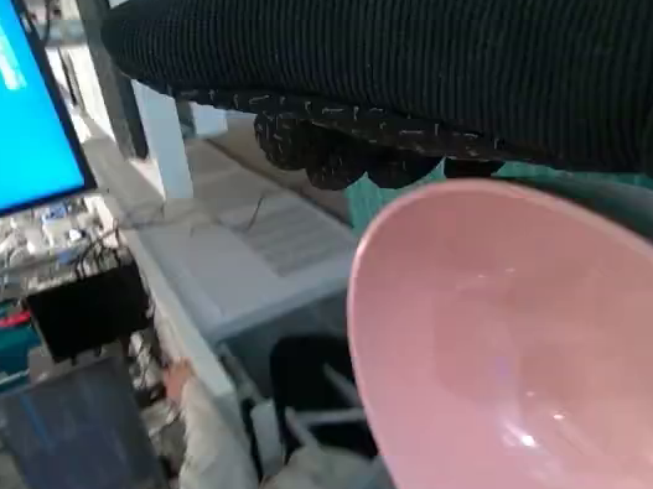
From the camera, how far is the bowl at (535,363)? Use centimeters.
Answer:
15.3 centimeters
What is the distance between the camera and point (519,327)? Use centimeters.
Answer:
14.9 centimeters
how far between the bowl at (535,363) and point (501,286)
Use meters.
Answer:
0.032 meters
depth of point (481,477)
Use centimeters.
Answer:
16.5 centimeters
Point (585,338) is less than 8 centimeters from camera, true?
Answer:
no
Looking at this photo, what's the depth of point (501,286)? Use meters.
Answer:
0.140 meters
